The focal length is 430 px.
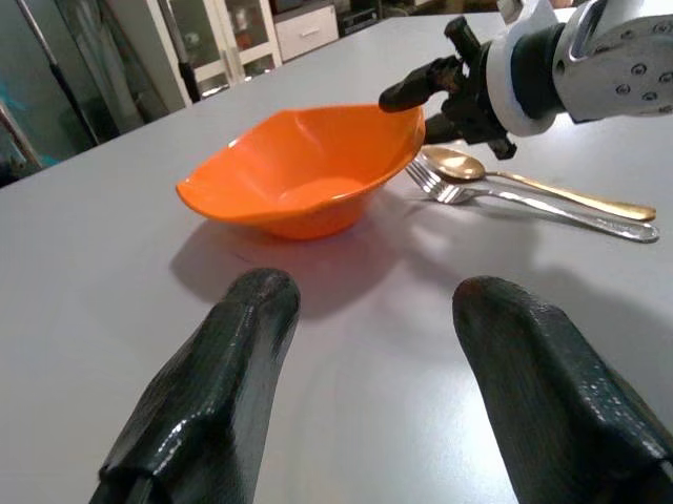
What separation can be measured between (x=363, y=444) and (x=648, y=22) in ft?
0.705

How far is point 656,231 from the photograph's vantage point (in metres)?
0.266

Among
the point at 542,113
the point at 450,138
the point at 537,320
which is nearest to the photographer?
the point at 537,320

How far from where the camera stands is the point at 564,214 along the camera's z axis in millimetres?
295

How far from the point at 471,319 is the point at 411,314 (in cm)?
15.3

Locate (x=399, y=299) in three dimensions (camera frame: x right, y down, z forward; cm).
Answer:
(3.6, 3.0, 25.6)

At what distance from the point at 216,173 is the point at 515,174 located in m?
0.246

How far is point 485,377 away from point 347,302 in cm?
17.5

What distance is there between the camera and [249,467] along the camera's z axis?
0.225 ft

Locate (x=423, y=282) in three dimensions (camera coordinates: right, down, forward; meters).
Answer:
(0.052, 0.020, 0.266)

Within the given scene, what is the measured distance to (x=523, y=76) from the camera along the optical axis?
0.753ft

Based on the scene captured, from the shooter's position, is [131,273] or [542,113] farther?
[131,273]

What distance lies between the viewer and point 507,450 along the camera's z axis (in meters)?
0.077

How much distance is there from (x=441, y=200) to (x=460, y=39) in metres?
0.120

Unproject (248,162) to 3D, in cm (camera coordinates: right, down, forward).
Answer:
(-7.9, -7.7, 37.5)

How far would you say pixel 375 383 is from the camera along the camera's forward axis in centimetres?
20.8

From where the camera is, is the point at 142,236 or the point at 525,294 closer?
the point at 525,294

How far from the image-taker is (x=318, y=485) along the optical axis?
0.172 m

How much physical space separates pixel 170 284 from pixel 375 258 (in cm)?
14.6

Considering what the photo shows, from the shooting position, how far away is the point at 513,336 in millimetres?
74

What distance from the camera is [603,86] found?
0.672 ft

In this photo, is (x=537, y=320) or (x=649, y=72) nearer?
(x=537, y=320)

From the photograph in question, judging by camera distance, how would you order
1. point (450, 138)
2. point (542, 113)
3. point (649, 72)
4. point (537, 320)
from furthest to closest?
point (450, 138), point (542, 113), point (649, 72), point (537, 320)
